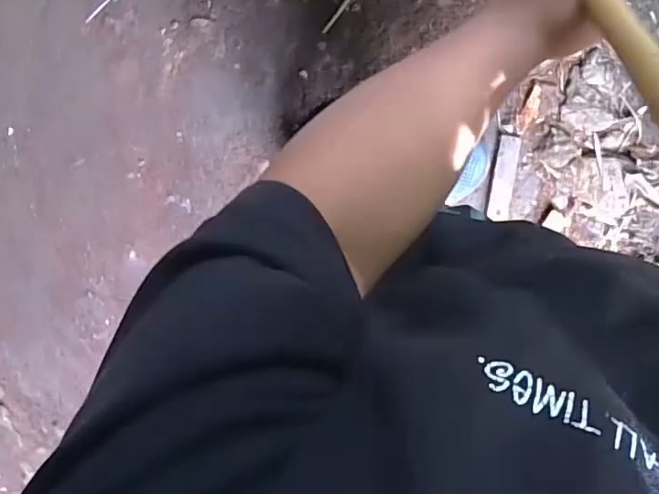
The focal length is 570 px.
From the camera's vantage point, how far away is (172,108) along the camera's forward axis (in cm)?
126.2

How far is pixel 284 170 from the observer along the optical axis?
0.325 meters

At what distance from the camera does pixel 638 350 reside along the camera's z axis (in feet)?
0.758

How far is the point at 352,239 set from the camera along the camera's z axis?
0.319 metres

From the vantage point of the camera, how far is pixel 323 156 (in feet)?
1.070

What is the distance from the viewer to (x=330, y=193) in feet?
1.053

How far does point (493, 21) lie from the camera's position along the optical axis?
366 millimetres

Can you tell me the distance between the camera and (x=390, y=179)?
330 mm
